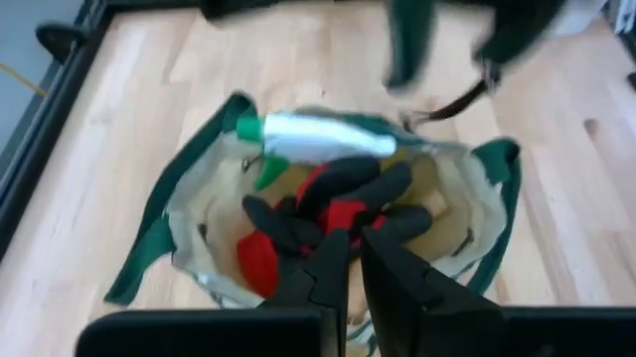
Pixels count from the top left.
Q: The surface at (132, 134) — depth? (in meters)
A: about 0.397 m
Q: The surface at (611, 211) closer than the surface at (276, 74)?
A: yes
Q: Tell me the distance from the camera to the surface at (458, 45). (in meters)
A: about 0.431 m
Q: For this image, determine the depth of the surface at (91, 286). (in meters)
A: about 0.312 m
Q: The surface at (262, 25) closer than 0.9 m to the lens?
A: yes
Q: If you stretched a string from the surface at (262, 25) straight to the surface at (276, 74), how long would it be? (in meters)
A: about 0.107 m
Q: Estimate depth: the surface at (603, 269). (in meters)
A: about 0.289 m
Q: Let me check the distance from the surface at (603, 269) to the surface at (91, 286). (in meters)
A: about 0.482 m
